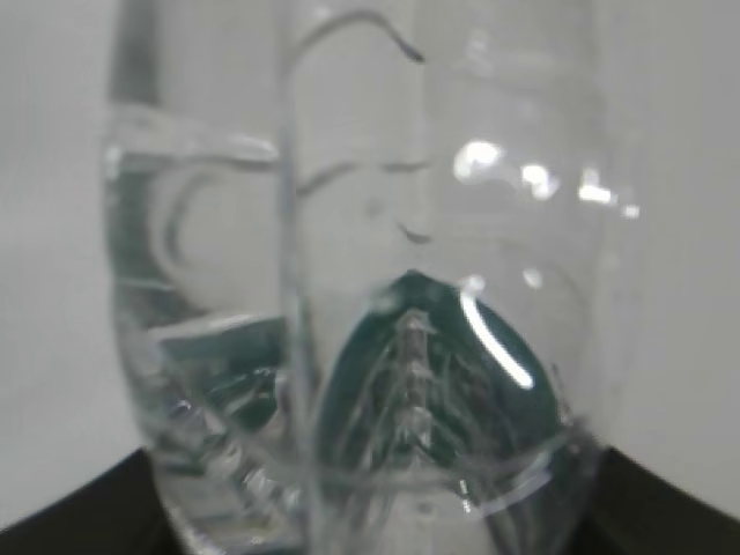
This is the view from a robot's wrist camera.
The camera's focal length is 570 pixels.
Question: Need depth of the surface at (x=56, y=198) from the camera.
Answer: 24 cm, roughly.

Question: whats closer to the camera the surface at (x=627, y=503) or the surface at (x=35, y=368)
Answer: Going with the surface at (x=627, y=503).

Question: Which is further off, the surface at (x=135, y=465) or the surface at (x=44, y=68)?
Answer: The surface at (x=44, y=68), it's more distant.

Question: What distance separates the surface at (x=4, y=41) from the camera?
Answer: The surface at (x=4, y=41) sits about 22 cm away.

